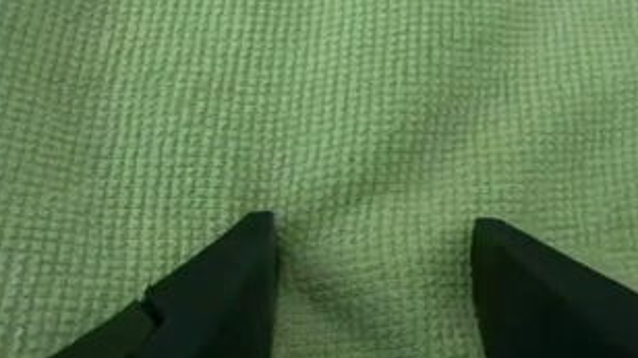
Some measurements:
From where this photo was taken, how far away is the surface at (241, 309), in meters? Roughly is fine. 0.08 meters.
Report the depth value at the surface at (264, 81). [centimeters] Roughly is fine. 12 centimeters.
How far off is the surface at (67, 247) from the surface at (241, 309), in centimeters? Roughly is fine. 4 centimeters.
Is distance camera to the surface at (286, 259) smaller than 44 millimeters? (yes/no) No.
